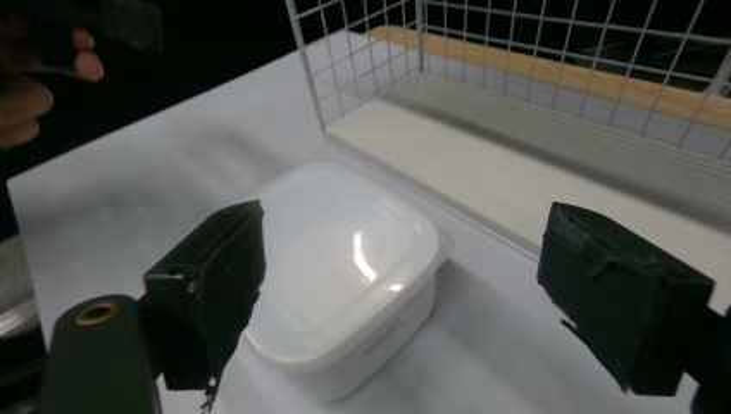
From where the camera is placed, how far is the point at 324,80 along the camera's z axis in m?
0.500

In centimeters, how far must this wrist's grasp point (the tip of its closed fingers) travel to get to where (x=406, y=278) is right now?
7.6

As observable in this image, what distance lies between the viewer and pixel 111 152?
0.436 meters

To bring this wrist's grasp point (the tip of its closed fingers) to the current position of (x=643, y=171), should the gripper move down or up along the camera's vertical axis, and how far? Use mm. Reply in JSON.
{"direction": "up", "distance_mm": 33}

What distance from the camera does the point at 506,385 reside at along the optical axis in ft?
0.656

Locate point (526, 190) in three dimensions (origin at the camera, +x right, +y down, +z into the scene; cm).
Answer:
(12.2, -1.2, 28.2)

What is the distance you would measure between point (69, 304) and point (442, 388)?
275 mm

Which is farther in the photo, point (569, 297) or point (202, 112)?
point (202, 112)

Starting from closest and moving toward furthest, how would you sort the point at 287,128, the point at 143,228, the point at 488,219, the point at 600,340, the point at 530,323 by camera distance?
the point at 600,340 → the point at 530,323 → the point at 488,219 → the point at 143,228 → the point at 287,128

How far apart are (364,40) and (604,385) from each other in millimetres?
544

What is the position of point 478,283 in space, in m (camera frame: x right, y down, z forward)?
(0.075, 0.051, 0.248)

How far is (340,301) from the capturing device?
0.178 metres

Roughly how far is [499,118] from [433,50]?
181 mm

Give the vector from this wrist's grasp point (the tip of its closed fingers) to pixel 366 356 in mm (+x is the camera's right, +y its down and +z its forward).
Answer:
(-8, 70, 79)

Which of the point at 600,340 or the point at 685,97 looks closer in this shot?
the point at 600,340

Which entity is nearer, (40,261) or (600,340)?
(600,340)

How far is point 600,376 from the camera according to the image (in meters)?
0.196

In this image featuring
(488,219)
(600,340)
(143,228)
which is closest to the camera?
(600,340)

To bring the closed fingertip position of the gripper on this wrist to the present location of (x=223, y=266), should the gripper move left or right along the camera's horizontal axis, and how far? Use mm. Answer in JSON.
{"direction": "left", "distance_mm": 36}

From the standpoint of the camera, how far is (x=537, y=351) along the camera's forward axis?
8.31 inches

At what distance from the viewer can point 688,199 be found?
0.254 metres

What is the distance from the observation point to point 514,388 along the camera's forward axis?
0.198 metres

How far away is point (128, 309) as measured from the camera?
2.38 inches

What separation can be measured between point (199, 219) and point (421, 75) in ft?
0.958

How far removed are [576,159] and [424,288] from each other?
18.2cm

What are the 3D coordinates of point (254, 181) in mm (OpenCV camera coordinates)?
(-106, -24, 359)

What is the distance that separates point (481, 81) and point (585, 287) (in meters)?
0.380
